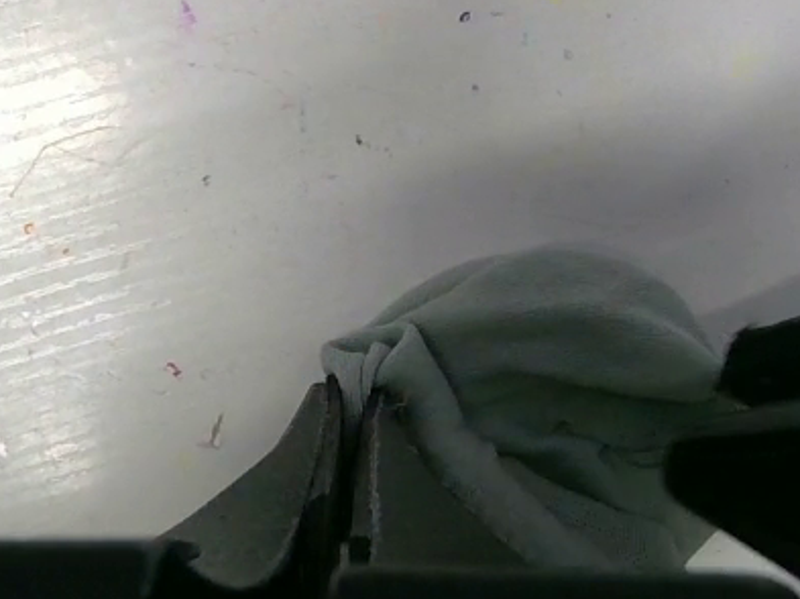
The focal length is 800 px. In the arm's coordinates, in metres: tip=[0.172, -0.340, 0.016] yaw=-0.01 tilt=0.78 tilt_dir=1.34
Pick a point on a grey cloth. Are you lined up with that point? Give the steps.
Grey cloth: pixel (550, 367)
Spot straight below the gripper: (351, 392)
Gap right in the image ≈ 0.037 m
Gap up in the image ≈ 0.006 m
Image right, in the arm's axes = (cos(yaw), sin(yaw)) = (cos(-0.01), sin(-0.01)) = (1.000, -0.010)
Image up, in the arm's axes = (-sin(yaw), cos(yaw)) = (0.010, 1.000)
Move = gap right × image right + gap up × image up = 0.037 × (1.000, -0.010) + 0.006 × (0.010, 1.000) = (0.037, 0.006) m
Target = tip + move = (0.172, -0.340) + (0.037, 0.006) = (0.209, -0.334) m
Distance to move = √(0.037² + 0.006²) = 0.037 m
Lined up (within 0.02 m)? 0.037 ≥ 0.02, so no
